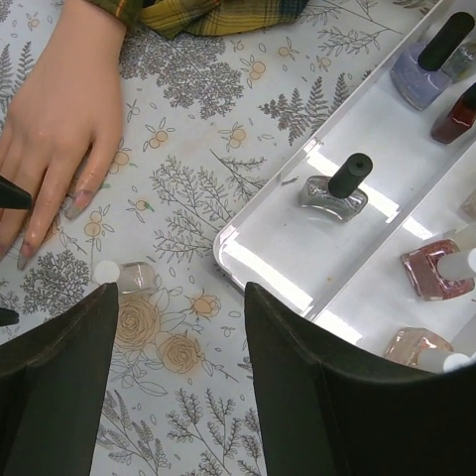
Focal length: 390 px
[INFO] forward gap from the jaw tips along the gripper's axis to the white tray seen at (336, 272): 0.079 meters
[INFO] the white tray seen at (336, 272) offset from gripper (L/R): Right: 0.108 meters
[INFO] lateral gap from the fingertips to the small white round cap seen at (107, 272): Left: 0.042 meters
[INFO] end effector to the small white round cap seen at (107, 272) axial: 0.048 meters
